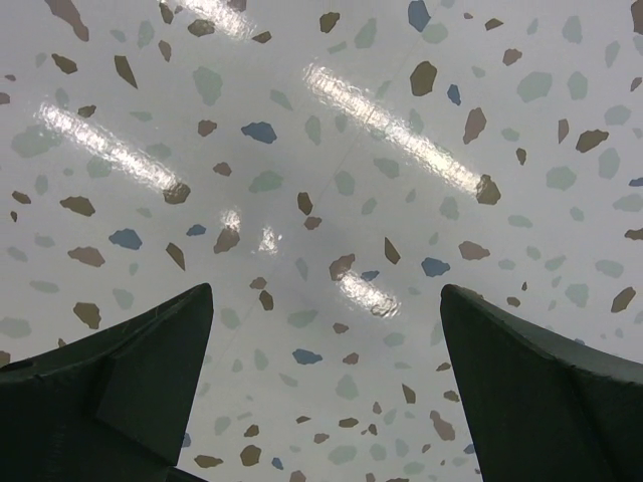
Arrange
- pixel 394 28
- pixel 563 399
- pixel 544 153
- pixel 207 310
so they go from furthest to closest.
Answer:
pixel 544 153
pixel 394 28
pixel 207 310
pixel 563 399

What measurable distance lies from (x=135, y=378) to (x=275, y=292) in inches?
6.33

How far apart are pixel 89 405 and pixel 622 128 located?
294 mm

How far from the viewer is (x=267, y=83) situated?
0.22 metres

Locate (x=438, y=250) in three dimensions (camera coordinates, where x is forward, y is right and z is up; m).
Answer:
(0.250, 0.069, -0.002)

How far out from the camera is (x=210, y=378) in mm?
263

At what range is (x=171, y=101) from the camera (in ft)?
0.71

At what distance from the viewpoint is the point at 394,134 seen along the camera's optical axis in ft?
0.75

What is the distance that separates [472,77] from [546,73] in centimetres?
4.3

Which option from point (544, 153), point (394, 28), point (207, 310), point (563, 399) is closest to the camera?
point (563, 399)

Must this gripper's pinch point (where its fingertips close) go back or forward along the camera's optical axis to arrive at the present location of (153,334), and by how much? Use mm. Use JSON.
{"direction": "back", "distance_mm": 50}

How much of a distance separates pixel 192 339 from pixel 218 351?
14.1 centimetres

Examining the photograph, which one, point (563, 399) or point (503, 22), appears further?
point (503, 22)

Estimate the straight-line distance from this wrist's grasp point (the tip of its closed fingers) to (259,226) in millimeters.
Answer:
102

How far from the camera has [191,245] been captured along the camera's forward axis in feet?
0.78

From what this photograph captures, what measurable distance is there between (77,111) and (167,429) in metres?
0.19

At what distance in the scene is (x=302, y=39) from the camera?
213mm

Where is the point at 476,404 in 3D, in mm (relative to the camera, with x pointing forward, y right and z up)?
(114, 43, -46)

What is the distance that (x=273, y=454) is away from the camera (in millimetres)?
283

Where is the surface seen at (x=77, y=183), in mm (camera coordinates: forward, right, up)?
(225, -145, 37)

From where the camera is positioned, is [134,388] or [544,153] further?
[544,153]

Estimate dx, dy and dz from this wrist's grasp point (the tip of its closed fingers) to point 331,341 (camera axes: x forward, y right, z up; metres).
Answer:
(0.112, 0.002, -0.045)

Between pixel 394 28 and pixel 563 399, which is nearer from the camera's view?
pixel 563 399

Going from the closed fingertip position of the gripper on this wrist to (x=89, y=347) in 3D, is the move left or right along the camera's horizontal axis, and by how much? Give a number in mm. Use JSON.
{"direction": "left", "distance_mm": 51}

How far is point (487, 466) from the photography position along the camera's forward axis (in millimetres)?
106

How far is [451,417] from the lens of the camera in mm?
284

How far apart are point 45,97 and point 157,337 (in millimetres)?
188
